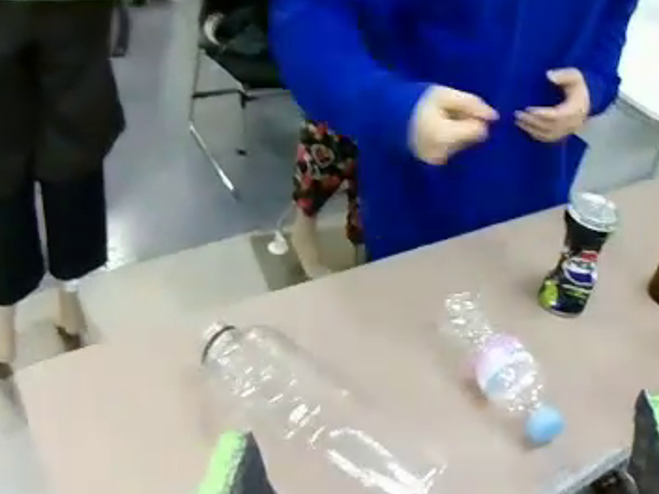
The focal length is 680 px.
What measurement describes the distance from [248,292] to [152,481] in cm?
141.6

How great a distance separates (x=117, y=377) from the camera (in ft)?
1.854

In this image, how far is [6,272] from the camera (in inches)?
54.84

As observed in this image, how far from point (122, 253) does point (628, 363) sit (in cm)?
161.4

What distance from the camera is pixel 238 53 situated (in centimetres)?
214.4

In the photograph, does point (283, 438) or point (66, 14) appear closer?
point (283, 438)

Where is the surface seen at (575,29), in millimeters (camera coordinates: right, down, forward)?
(324, -296, 837)

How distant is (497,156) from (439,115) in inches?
11.11

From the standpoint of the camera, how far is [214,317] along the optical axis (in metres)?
0.638

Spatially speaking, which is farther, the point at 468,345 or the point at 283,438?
the point at 468,345

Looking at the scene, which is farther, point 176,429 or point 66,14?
point 66,14

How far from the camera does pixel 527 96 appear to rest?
0.873 m

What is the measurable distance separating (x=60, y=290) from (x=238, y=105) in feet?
4.608

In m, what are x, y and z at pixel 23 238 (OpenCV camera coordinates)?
(-0.665, -0.018, 1.374)

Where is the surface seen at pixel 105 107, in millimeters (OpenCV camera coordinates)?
(-453, -276, 1297)

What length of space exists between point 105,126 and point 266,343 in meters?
0.868

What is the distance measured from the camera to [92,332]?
1.711 meters

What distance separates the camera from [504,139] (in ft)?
2.992

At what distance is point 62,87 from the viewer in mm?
1199

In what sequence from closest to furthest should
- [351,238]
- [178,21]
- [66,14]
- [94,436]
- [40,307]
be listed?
[94,436]
[66,14]
[40,307]
[351,238]
[178,21]

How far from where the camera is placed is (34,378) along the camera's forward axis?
54.9cm

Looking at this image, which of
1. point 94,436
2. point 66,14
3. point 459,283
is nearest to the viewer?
point 94,436

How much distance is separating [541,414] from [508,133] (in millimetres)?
473
